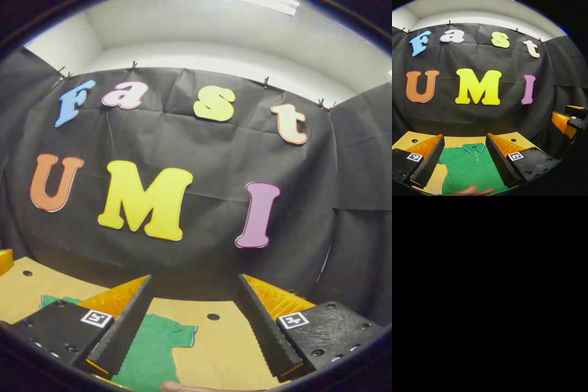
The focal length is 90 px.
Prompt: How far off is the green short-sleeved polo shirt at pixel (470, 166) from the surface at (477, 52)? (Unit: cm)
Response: 88.8 centimeters.

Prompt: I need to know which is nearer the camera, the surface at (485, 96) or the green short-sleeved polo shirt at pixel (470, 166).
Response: The green short-sleeved polo shirt at pixel (470, 166).

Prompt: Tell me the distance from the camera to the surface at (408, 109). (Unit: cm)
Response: 45.3 centimeters.

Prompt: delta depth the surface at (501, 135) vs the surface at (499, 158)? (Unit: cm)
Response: 63.9 centimeters.

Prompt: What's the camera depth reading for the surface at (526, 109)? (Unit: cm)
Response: 75.5 centimeters.

